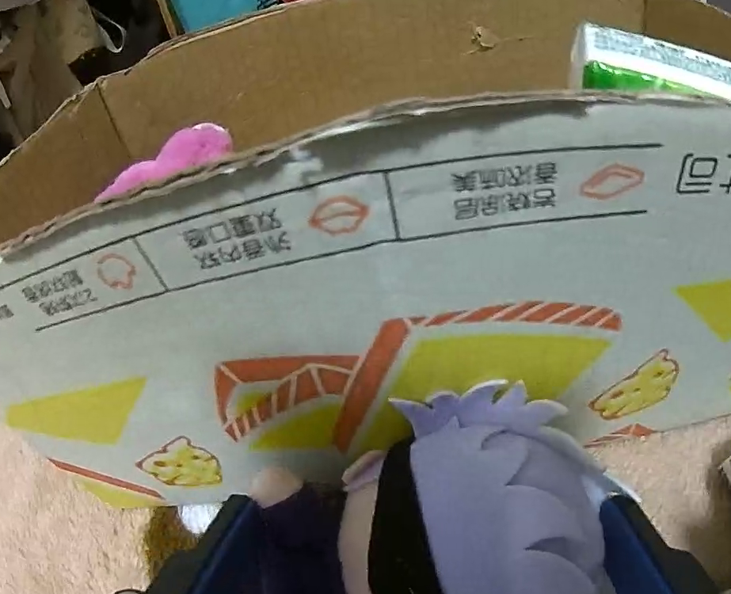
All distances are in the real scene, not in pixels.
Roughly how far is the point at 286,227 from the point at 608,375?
8.1 cm

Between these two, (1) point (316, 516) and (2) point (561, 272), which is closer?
(2) point (561, 272)

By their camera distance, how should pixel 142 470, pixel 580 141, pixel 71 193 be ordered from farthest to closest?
pixel 71 193
pixel 142 470
pixel 580 141

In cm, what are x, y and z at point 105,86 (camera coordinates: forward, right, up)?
(18.1, -11.7, 9.6)

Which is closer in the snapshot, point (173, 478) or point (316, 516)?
point (316, 516)

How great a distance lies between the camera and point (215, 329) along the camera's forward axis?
0.290ft

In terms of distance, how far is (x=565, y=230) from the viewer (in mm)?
75

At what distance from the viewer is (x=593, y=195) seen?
70 mm

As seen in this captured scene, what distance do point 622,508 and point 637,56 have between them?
9.6 cm

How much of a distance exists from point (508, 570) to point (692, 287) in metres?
0.07

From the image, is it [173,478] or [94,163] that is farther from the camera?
[94,163]

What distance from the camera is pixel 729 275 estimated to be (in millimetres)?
82

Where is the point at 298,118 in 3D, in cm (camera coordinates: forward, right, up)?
(20.1, -3.0, 7.8)

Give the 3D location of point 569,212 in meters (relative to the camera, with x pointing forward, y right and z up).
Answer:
(0.072, 0.032, 0.014)

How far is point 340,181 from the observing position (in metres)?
0.07

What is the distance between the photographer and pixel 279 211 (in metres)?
0.07

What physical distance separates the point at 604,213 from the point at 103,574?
18.5 cm

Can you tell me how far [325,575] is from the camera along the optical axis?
9.9 cm

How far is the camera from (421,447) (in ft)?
0.34

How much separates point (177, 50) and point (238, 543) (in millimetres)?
186

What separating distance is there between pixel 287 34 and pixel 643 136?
0.16 meters

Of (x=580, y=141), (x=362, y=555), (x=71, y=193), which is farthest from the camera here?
(x=71, y=193)

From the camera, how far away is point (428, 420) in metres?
0.11
